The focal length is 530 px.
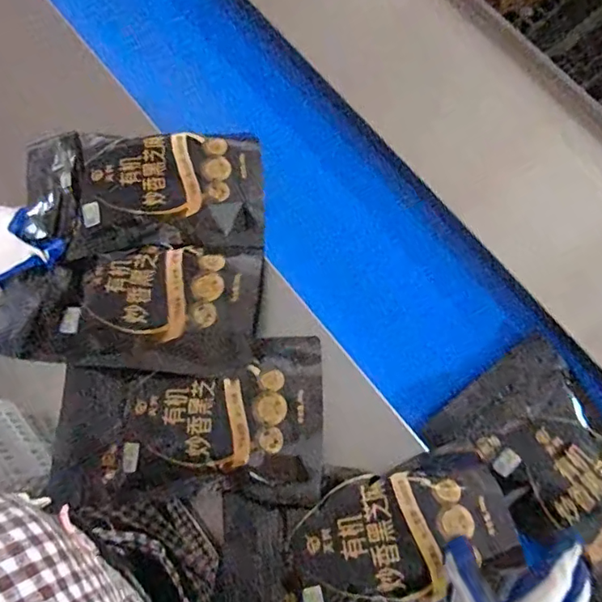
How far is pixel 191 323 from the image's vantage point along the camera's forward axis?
0.509m

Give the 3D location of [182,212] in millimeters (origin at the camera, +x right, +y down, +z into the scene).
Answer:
(-123, -92, 553)

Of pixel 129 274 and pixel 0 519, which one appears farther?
pixel 129 274

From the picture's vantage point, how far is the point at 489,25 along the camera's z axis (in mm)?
663

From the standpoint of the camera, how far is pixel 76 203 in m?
0.552

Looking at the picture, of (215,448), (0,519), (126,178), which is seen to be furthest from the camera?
(126,178)

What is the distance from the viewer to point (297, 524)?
481 millimetres

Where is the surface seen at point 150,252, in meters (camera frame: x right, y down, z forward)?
(-0.152, -0.049, 0.536)

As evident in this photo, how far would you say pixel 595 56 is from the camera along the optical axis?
4.761 ft

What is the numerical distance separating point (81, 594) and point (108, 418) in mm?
282

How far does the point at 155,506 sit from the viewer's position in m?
0.505

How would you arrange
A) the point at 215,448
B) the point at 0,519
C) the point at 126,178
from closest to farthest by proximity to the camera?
1. the point at 0,519
2. the point at 215,448
3. the point at 126,178

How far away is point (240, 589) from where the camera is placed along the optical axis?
0.474 m

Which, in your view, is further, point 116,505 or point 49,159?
point 49,159

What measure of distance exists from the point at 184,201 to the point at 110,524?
1.058 ft

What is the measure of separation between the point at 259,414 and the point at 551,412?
1.003 feet

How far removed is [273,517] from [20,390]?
1.018 m

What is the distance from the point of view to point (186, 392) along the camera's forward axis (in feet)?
1.655

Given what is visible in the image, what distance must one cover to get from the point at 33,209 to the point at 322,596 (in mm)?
452

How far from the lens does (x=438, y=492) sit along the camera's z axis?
476mm

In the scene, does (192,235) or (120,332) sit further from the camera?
(192,235)

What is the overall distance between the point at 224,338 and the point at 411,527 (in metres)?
0.244

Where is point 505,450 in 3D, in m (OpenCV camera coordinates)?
(0.206, 0.150, 0.535)
